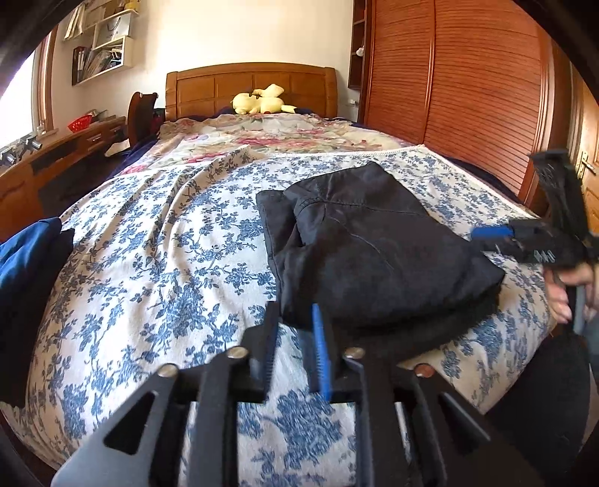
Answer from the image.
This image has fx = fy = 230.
How far into the scene is the yellow plush toy at x=258, y=101, counting from the camera?
=> The yellow plush toy at x=258, y=101 sits about 56.3 inches away.
What's the depth of the floral bedspread at x=150, y=262 in this frame?
=> About 11.3 inches.
At what distance from the camera does the folded black garment at x=374, y=247 appear?
=> Depth: 7.3 inches.
which one is more distant the spot at x=326, y=99 or the spot at x=121, y=314
=> The farther one is the spot at x=326, y=99.
Work out how far the spot at x=211, y=264 is from the camera's viewpoint.
=> It's 11.6 inches away.
Estimate depth: the spot at x=129, y=345.
=> Looks like 6.6 inches.
